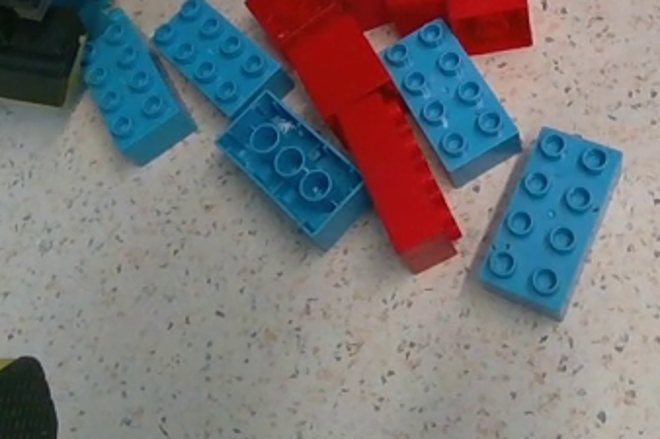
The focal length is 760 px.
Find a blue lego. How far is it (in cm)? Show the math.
Position in the image: (311, 182)
Endpoints: (269, 196), (324, 140)
Size in the image = √((324 - 269)² + (196 - 140)²) = 78 px
Actual size ≈ 3.1 cm
Distance from the camera = focal length · actual size / size in the image = 760 · 3.1 / 78 = 30.2 cm
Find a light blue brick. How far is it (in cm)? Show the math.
Position in the image: (145, 116)
Endpoints: (98, 103), (158, 67)
Size in the image = √((158 - 98)² + (103 - 67)²) = 70 px
Actual size ≈ 3.2 cm
Distance from the camera = focal length · actual size / size in the image = 760 · 3.2 / 70 = 34.7 cm
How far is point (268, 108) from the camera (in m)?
0.323
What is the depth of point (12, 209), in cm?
35.2
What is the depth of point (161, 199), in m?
0.336
